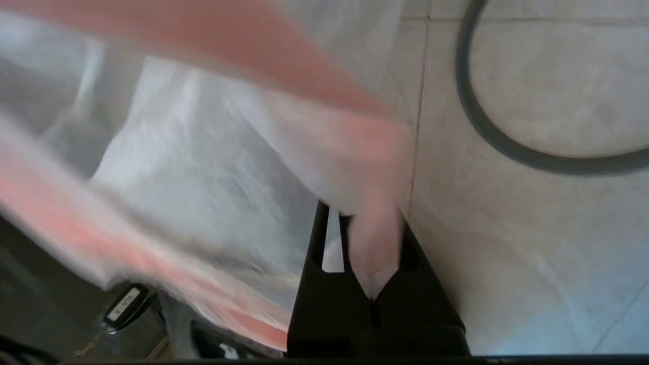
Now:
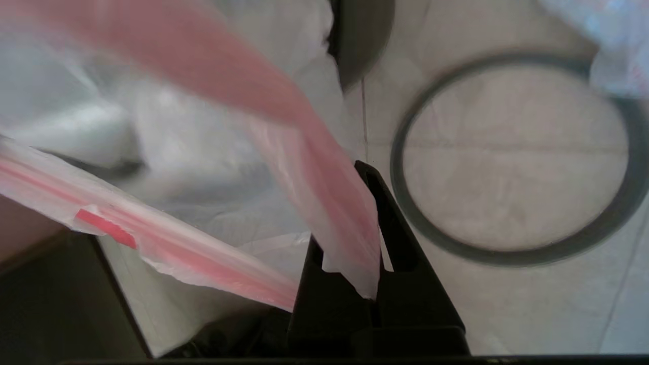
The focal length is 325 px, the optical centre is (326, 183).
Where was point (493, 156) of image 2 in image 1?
[592, 34]
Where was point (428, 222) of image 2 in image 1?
[490, 123]
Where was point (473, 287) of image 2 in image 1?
[527, 200]
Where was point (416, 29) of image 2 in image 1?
out of view
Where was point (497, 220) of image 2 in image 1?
[576, 120]
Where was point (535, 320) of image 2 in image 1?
[592, 237]
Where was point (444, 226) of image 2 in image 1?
[508, 128]
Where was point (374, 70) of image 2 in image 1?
out of view
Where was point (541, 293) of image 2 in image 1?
[609, 207]
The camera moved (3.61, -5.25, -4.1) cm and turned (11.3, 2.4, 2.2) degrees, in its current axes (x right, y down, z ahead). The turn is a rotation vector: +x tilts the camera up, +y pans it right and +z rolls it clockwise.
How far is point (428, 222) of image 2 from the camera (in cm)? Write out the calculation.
Match in image 1: (490, 123)
Lens distortion: small
With the camera's turn undone = (490, 123) rotated by (-11.3, -2.4, -2.2) degrees = (469, 183)
Shift in x = 469 − 428 = 41 px
Pixels from centre = 469 − 326 = 143 px
Depth = (focal length × move right − pixels from centre × move ahead) / shift = (325 × 3.61 − 143 × (-4.1)) / 41 = (1173.25 − (-586.3)) / 41 = 1759.55 / 41 = 42.9 cm
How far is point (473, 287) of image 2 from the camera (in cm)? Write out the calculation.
Match in image 1: (527, 200)
Lens distortion: small
With the camera's turn undone = (527, 200) rotated by (-11.3, -2.4, -2.2) degrees = (516, 257)
Shift in x = 516 − 473 = 43 px
Pixels from centre = 516 − 326 = 190 px
Depth = (focal length × move right − pixels from centre × move ahead) / shift = (325 × 3.61 − 190 × (-4.1)) / 43 = (1173.25 − (-779)) / 43 = 1952.25 / 43 = 45.4 cm
